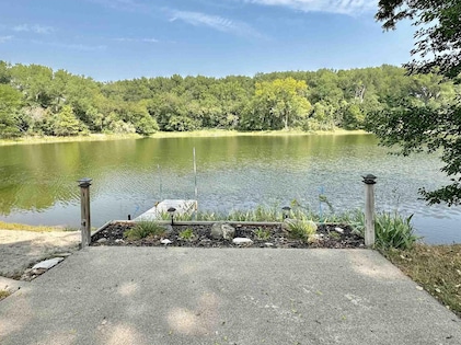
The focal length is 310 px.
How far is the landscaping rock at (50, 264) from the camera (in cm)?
350.2
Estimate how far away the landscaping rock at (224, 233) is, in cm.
434.4
